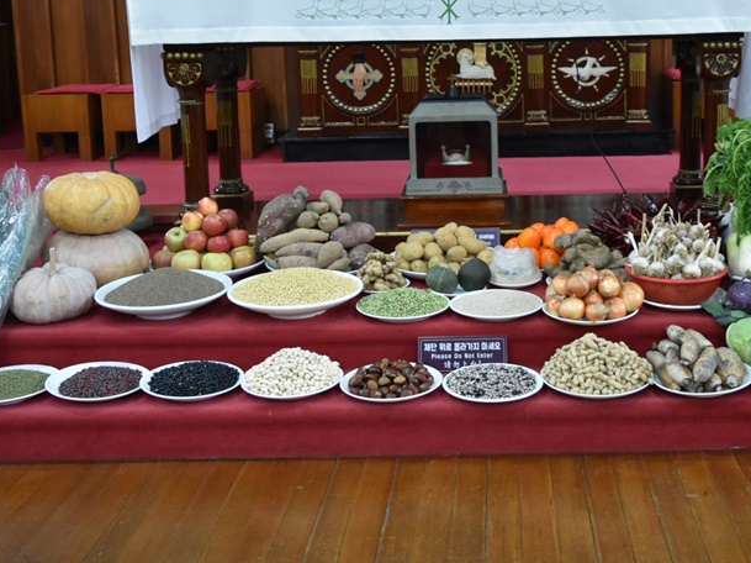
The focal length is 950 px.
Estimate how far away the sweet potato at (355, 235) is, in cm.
328.1
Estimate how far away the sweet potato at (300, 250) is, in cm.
307.5
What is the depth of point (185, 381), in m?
2.43
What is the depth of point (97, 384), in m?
2.46
